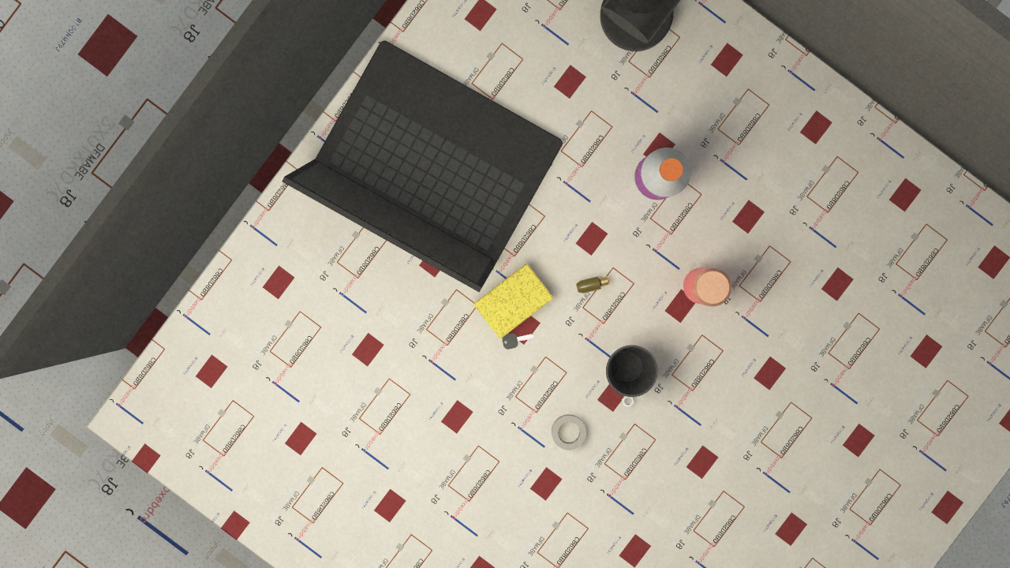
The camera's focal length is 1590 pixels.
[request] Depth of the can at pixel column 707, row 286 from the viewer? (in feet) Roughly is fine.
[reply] 7 feet
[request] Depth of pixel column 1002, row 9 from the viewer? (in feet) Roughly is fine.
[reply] 10 feet
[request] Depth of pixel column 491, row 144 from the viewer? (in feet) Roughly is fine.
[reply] 8 feet
